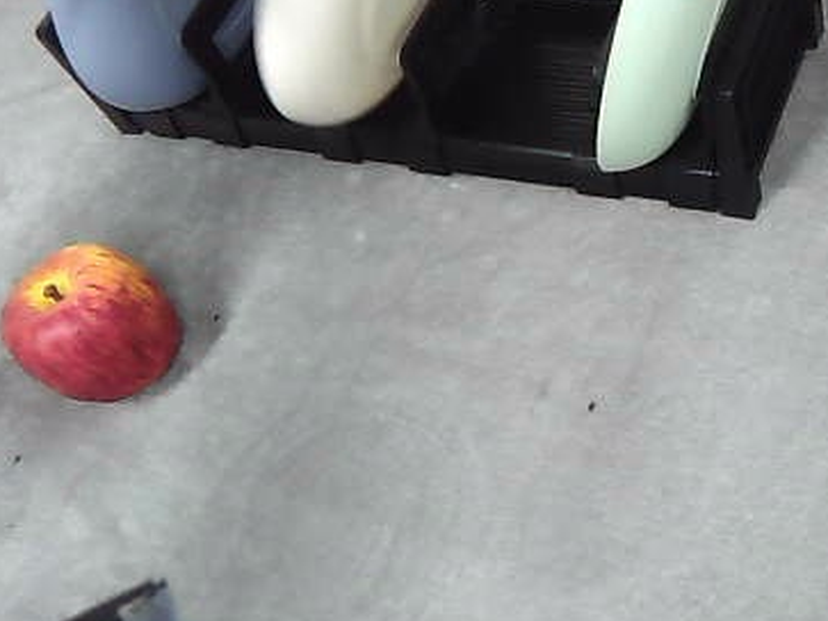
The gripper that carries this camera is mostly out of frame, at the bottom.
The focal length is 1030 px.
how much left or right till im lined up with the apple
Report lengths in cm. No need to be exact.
21 to the left
